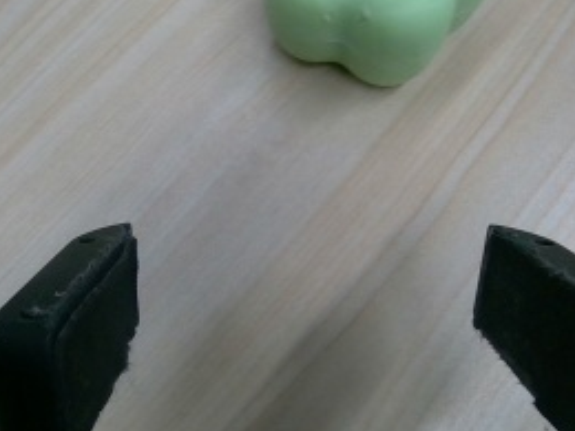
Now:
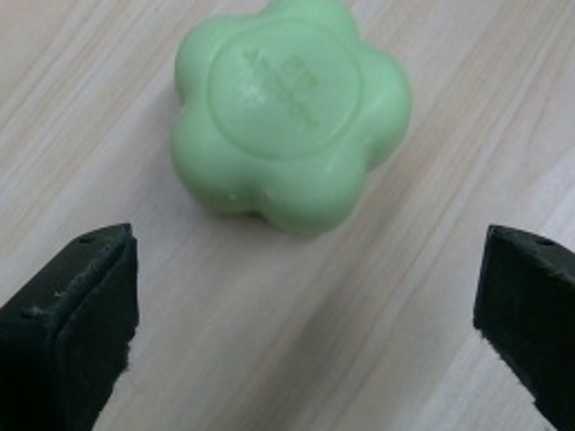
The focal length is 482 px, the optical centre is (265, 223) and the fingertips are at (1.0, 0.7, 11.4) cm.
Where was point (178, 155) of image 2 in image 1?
out of view
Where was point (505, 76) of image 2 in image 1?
out of view
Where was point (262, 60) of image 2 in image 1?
out of view
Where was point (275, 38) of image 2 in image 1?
out of view
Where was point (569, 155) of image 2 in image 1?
out of view
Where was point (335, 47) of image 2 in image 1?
out of view
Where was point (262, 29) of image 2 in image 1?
out of view
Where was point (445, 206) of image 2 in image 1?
[516, 78]
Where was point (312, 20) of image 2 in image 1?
out of view
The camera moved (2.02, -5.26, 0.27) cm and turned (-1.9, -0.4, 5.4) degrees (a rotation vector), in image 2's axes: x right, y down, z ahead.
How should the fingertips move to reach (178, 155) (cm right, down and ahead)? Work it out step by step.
Same point in image 1: out of view, so can't triangulate
Depth ~ 12.0 cm
Right of the camera = (x - centre x) * depth / focal length = (178 - 265) * 12.0 / 482 = -2.2 cm
Down from the camera = (y - centre y) * depth / focal length = (155 - 223) * 12.0 / 482 = -1.7 cm
From the fingertips = (right, down, depth) - fingertips = (-2.2, -1.7, 12.0) - (1.0, 0.7, 11.4) = (-3.2, -2.4, 0.6) cm
Between the fingers? no
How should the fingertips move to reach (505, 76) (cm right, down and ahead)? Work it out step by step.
Same point in image 1: out of view, so can't triangulate
Depth ~ 15.3 cm
Right of the camera = (x - centre x) * depth / focal length = (505 - 265) * 15.3 / 482 = 7.6 cm
Down from the camera = (y - centre y) * depth / focal length = (76 - 223) * 15.3 / 482 = -4.7 cm
From the fingertips = (right, down, depth) - fingertips = (7.6, -4.7, 15.3) - (1.0, 0.7, 11.4) = (6.6, -5.4, 3.9) cm
Between the fingers? no
